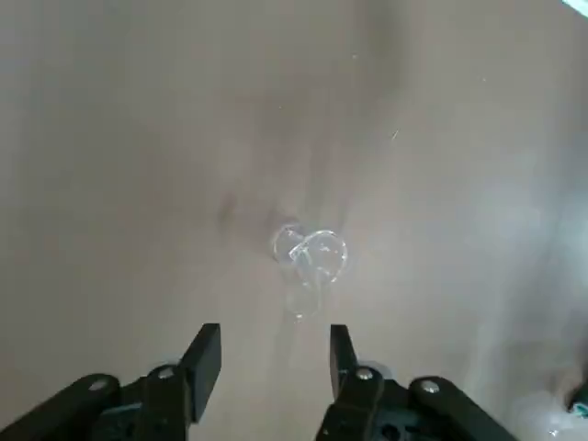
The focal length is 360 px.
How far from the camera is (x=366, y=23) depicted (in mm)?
334

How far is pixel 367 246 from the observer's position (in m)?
0.38

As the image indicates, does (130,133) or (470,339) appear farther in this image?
(470,339)

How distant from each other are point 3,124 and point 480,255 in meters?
0.51

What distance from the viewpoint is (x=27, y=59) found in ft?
0.77

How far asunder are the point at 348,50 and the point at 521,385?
57.4cm

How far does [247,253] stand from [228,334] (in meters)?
0.08

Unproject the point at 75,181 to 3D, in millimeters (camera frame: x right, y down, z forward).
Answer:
(-161, -32, 260)

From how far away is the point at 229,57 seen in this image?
0.947ft

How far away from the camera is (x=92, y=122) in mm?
257

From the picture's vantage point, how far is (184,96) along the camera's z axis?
280mm

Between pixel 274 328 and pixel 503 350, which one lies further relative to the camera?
pixel 503 350

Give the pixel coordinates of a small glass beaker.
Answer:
(308,254)

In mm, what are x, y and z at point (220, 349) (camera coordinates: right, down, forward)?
(-32, 53, 151)

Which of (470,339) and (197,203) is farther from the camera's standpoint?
(470,339)

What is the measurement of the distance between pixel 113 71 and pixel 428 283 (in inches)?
15.35

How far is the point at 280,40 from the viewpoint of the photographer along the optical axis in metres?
0.30

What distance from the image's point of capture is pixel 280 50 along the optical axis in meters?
0.30
